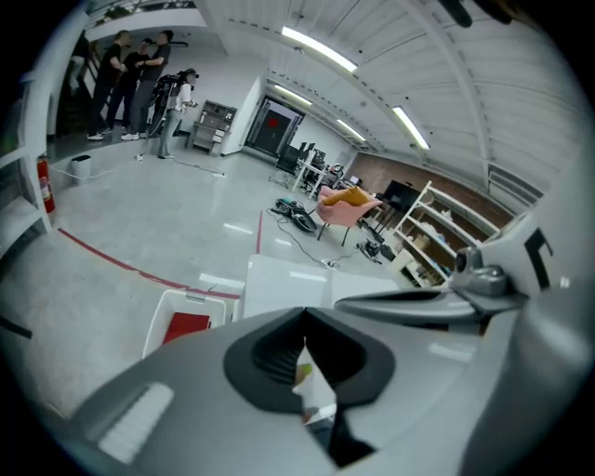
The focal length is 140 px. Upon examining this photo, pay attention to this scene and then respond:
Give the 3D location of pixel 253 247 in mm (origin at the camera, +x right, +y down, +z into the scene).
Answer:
(-406, 90, 1145)

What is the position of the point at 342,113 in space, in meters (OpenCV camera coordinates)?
(1.343, -4.043, 3.614)

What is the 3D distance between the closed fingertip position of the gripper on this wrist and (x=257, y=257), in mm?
407

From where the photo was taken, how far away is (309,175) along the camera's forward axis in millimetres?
4186

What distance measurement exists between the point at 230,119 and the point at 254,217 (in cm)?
309.5

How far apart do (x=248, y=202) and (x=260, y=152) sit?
5.054 m

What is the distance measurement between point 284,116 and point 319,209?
5.545 metres

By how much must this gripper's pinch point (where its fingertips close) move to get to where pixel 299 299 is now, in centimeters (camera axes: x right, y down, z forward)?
(-1.3, 15.0, 32.1)

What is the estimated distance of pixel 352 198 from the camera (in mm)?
1585

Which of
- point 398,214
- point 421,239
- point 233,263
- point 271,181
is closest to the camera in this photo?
point 233,263

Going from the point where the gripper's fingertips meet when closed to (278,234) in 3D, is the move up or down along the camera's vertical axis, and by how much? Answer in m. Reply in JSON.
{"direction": "up", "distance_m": 0.079}

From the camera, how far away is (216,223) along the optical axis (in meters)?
1.141

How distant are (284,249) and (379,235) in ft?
11.260

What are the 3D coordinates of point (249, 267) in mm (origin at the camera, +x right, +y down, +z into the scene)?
(-167, 98, 432)

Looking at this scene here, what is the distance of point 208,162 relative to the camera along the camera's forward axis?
91.38 inches

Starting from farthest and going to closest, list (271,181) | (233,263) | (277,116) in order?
(277,116) > (271,181) > (233,263)

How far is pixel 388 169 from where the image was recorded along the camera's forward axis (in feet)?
13.925

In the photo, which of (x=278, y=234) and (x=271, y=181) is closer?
(x=278, y=234)

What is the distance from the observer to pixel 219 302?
0.483 metres

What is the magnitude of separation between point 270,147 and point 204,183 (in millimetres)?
5120

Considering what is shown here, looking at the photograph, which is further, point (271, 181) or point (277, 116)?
point (277, 116)

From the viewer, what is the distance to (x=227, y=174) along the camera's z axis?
2.238 meters

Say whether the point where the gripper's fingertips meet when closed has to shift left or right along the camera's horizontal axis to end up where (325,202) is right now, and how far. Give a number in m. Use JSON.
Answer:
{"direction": "right", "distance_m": 0.308}

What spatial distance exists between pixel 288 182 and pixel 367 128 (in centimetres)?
336.5

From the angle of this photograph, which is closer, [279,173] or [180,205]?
[180,205]

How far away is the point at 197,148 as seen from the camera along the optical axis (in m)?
2.805

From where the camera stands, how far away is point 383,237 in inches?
148.45
